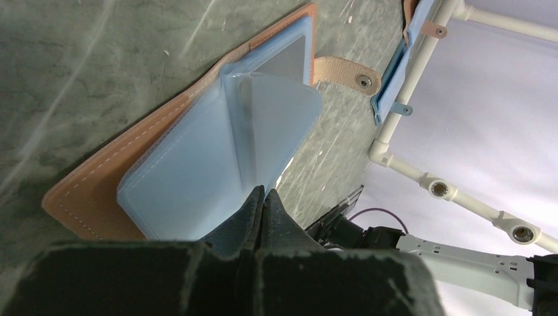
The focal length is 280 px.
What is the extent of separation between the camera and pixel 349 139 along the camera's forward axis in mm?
412

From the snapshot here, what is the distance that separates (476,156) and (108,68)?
0.85 meters

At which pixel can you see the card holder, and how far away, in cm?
(92, 191), 9.8 cm

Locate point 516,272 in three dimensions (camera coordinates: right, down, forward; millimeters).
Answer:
(352, 167, 416)

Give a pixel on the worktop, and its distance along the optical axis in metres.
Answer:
[79, 79], 0.082 metres

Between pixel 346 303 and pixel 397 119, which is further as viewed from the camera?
pixel 397 119

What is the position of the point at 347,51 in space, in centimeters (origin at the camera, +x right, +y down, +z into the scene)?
(6.1, -9.6, 25.0)

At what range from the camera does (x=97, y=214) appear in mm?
104

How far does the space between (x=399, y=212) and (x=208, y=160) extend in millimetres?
793

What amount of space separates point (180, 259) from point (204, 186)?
121mm

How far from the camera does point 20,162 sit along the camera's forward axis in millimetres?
79

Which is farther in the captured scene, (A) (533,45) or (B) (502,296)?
(A) (533,45)

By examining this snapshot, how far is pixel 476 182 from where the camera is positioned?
28.72 inches

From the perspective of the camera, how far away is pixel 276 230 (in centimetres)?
8.8

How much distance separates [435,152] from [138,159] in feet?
2.68

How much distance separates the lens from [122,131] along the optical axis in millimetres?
101

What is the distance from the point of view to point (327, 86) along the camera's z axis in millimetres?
246

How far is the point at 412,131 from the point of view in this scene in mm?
789

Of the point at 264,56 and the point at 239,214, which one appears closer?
the point at 239,214
